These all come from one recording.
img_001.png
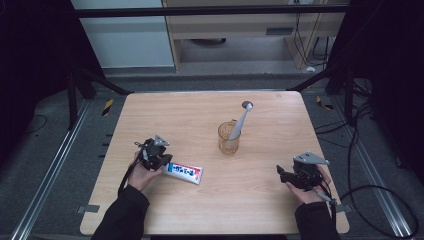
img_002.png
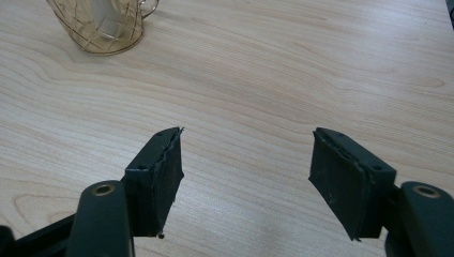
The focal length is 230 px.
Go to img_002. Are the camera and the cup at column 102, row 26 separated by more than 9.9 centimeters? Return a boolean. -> true
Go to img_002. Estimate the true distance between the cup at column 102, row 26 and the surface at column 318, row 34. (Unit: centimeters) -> 21.3
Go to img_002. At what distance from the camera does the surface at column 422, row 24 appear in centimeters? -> 26.4
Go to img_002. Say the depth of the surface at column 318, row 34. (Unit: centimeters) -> 24.8
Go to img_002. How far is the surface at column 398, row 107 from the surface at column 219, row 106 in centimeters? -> 15.1
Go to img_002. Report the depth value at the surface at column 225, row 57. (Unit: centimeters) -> 22.4
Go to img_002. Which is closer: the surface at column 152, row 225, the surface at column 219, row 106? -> surface at column 152, row 225
